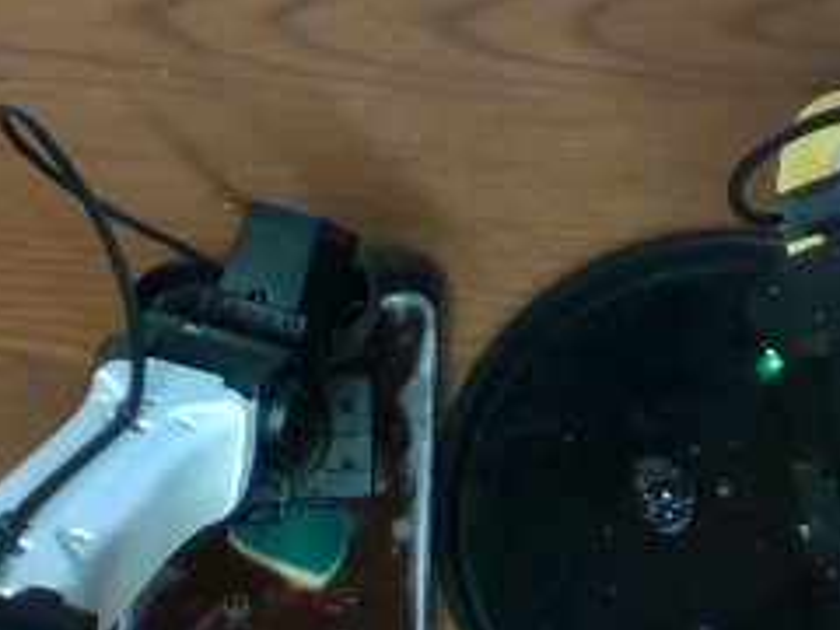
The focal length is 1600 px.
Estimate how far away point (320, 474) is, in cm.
83.3
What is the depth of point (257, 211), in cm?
72.0
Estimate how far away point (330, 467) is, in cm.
83.3
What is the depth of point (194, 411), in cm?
61.0
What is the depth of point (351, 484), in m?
0.831
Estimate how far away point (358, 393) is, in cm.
83.5
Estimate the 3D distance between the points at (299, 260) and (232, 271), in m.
0.031
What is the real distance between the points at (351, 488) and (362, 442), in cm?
2.4
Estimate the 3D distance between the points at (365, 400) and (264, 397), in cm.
18.8
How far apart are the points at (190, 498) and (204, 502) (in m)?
0.015
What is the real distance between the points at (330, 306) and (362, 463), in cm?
11.2
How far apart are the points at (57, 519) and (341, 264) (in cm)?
26.1
